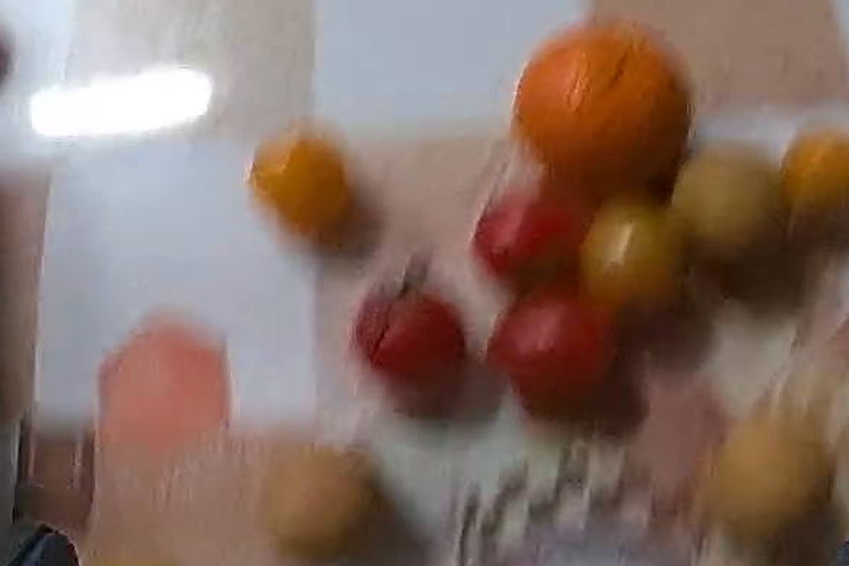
With 12 o'clock as straight ahead, which is closer to the direction of the large orange near column 598, row 101 for a viewer in front of the camera looking back at it: 9 o'clock or 3 o'clock? Answer: 9 o'clock
In a selfie-style mirrored version of this photo, is the large orange near column 598, row 101 on the left side? Answer: Yes
